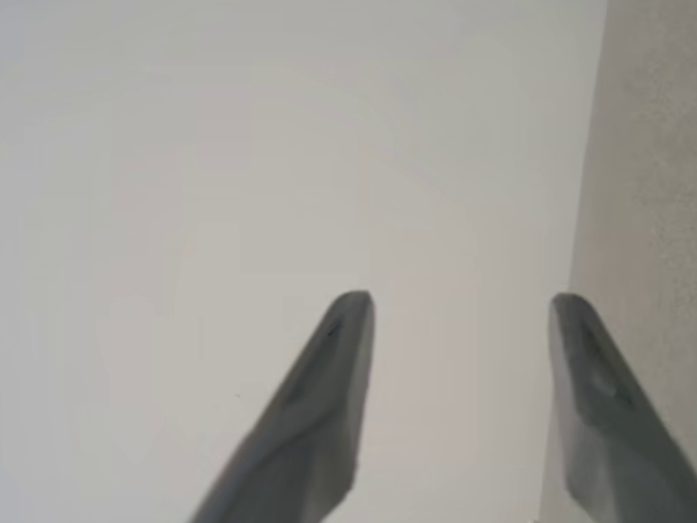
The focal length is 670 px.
Input: Estimate the real-world distance between the spot at column 184, row 116 and the spot at column 24, row 170. [metres]
Output: 0.155
Input: Which is at a greater distance from the camera, the spot at column 167, row 64 or the spot at column 65, row 303?
Output: spot at column 65, row 303
Input: Is the spot at column 581, row 16 farther from the camera than the spot at column 24, row 170, or is it the other way around?
Output: spot at column 24, row 170
